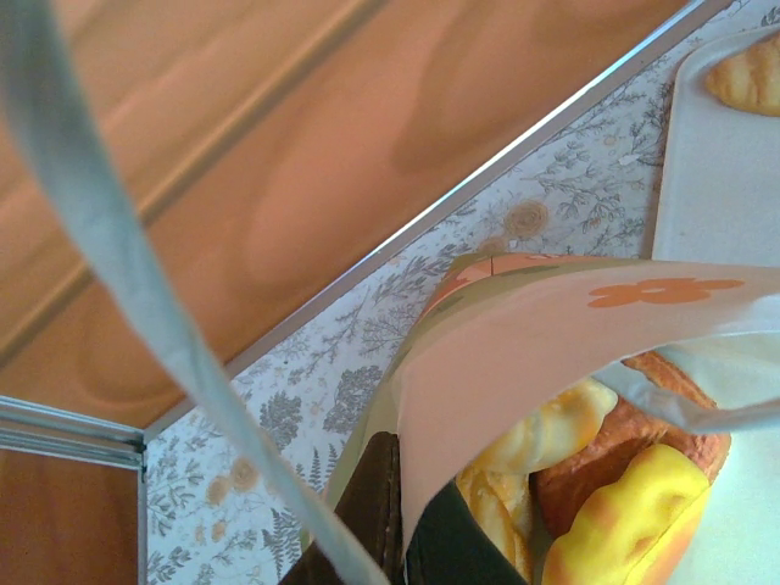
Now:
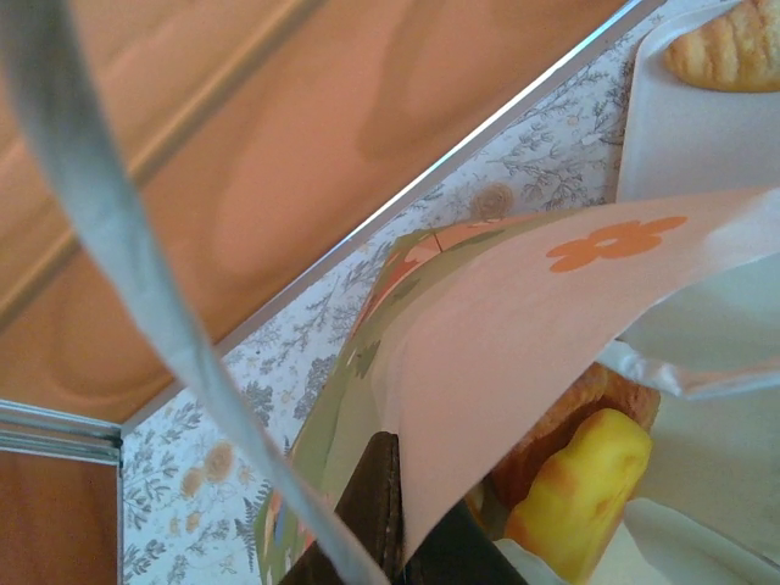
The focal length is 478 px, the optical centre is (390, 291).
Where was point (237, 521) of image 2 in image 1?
[264, 531]
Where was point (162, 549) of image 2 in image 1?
[187, 557]
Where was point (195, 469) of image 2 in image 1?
[221, 478]
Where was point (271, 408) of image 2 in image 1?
[299, 419]
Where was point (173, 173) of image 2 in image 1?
[211, 184]
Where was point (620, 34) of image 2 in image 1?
[657, 56]
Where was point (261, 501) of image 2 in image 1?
[289, 512]
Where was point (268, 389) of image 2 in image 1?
[297, 400]
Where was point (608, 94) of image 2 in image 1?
[646, 115]
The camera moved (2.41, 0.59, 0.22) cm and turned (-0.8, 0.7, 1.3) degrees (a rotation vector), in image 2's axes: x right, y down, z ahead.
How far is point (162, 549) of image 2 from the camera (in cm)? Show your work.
Same point in image 1: (187, 557)
Lens distortion: small
With the camera's turn undone = (187, 557) rotated by (0.8, -0.7, -1.3) degrees = (188, 554)
Parallax in x = 188 − 162 = 26 px
Pixels from centre = 188 − 390 = -202 px
Depth = (focal length × move right − pixels from centre × move ahead) / parallax = (478 × 2.41 − (-202) × 0.22) / 26 = (1151.98 − (-44.44)) / 26 = 1196.42 / 26 = 46.0 cm
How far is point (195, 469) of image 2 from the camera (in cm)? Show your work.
Same point in image 1: (221, 478)
Lens distortion: small
With the camera's turn undone = (221, 478) rotated by (0.8, -0.7, -1.3) degrees = (220, 475)
Parallax in x = 220 − 195 = 25 px
Pixels from centre = 220 − 390 = -170 px
Depth = (focal length × move right − pixels from centre × move ahead) / parallax = (478 × 2.41 − (-170) × 0.22) / 25 = (1151.98 − (-37.4)) / 25 = 1189.38 / 25 = 47.6 cm
